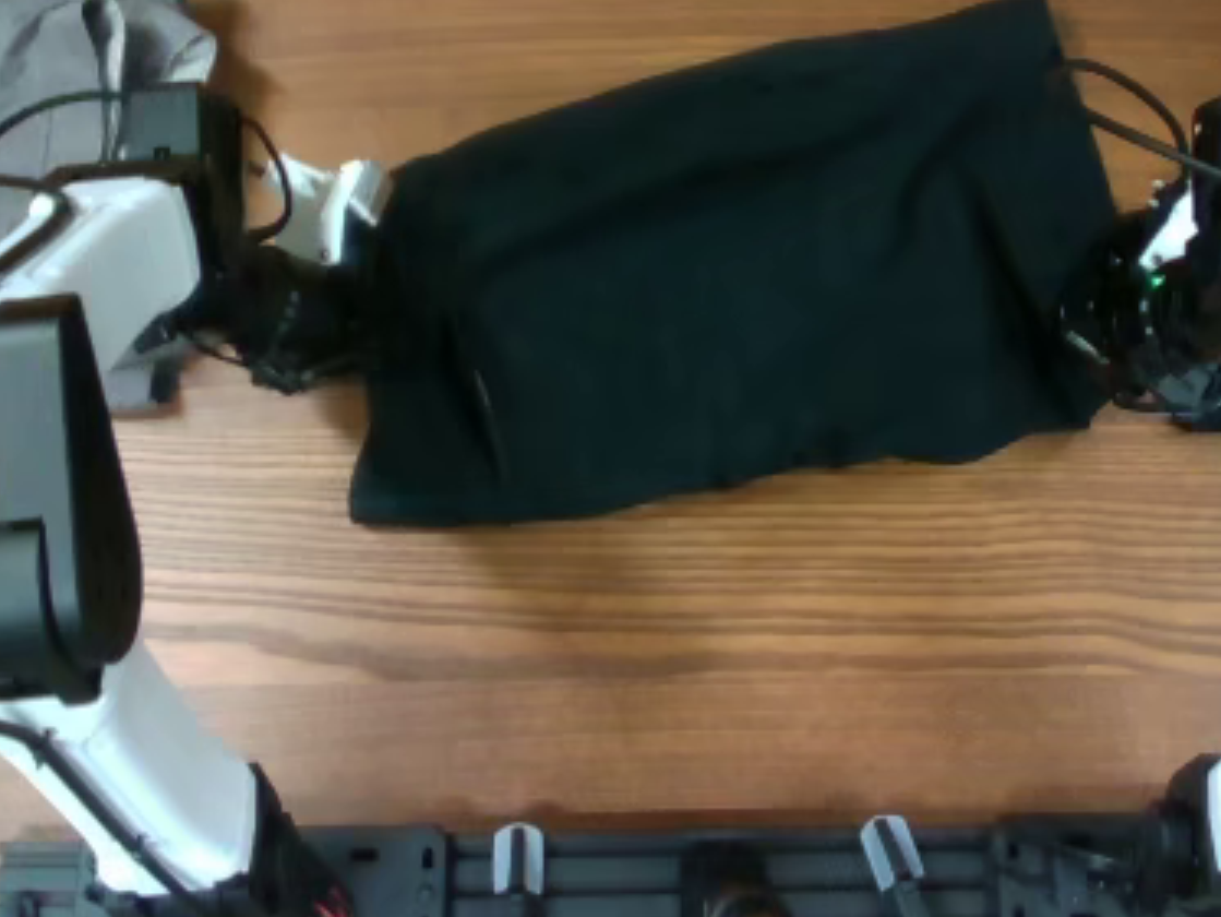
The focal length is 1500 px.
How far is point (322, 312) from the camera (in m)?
0.821
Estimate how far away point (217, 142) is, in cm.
79.4
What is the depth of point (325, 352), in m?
0.833
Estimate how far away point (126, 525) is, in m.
0.524
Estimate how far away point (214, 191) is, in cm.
70.8
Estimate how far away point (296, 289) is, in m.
0.808
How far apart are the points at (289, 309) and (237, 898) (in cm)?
29.8
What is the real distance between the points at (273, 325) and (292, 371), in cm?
5.3
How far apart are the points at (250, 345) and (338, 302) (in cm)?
5.4
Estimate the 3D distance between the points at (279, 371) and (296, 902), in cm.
29.0
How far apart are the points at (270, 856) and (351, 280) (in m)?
0.306
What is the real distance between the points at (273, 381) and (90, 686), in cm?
36.2
